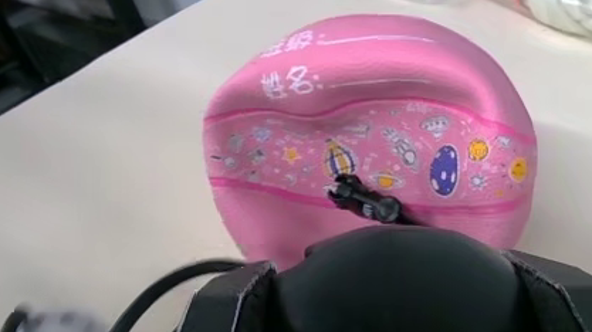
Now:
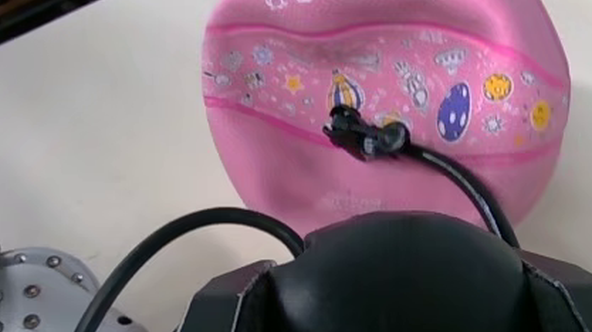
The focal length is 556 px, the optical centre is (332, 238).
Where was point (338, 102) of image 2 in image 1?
[335, 168]
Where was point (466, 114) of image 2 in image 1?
[455, 172]
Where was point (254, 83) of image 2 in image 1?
[257, 158]
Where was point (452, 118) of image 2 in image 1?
[443, 176]
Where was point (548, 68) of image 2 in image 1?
[521, 130]
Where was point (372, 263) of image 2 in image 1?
on the gripper
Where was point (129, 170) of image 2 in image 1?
[129, 243]
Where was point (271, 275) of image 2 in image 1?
on the gripper
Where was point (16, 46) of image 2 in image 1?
out of view
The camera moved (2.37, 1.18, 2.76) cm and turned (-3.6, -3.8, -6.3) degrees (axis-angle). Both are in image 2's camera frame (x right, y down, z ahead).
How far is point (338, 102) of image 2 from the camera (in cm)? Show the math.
Same point in image 1: (335, 168)
Lens distortion: small
Corrected for the turn = (335, 168) rotated by (3.6, 3.8, 6.3) degrees = (382, 135)
Shift in x = 382 - 338 = 44 px
Pixels from centre = 382 - 332 = 50 px
Depth = (focal length * move right - pixels from centre * move ahead) / shift = (556 * 2.37 - 50 * 2.76) / 44 = (1317.72 - 138) / 44 = 1179.72 / 44 = 26.8 cm
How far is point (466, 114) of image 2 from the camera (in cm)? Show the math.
Same point in image 1: (455, 172)
Lens distortion: small
Corrected for the turn = (455, 172) rotated by (3.6, 3.8, 6.3) degrees = (504, 151)
Shift in x = 504 - 466 = 38 px
Pixels from centre = 504 - 332 = 172 px
Depth = (focal length * move right - pixels from centre * move ahead) / shift = (556 * 2.37 - 172 * 2.76) / 38 = (1317.72 - 474.72) / 38 = 843 / 38 = 22.2 cm
